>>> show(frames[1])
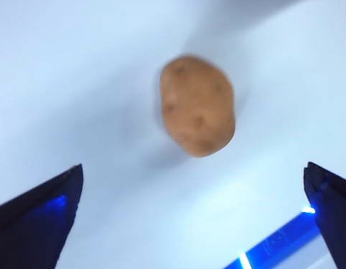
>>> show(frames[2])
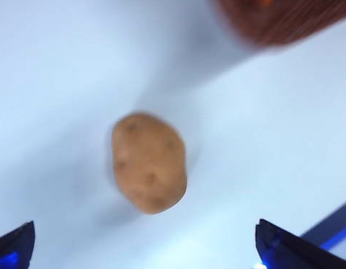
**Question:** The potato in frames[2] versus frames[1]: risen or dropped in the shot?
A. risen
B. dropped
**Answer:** B

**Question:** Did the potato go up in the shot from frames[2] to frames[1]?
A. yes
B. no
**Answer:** A

